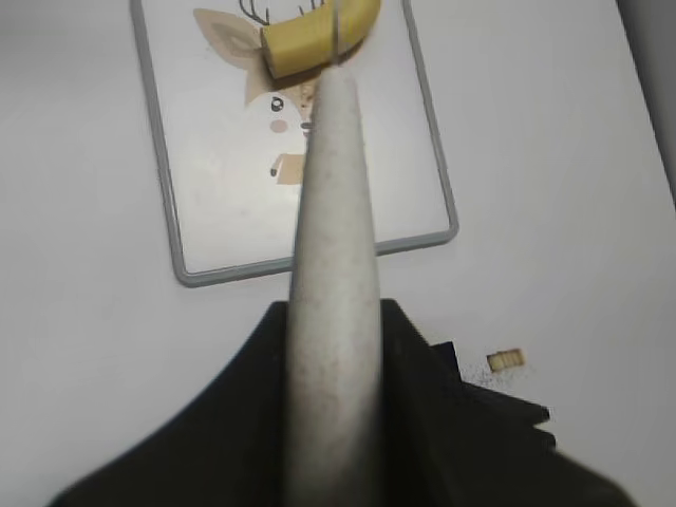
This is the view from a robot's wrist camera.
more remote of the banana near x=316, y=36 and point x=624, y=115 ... point x=624, y=115
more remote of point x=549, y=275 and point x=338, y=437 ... point x=549, y=275
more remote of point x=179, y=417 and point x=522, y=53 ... point x=522, y=53
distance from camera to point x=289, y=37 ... 38.7 cm
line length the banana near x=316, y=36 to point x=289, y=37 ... 2.0 cm
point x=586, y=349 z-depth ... 44.0 cm
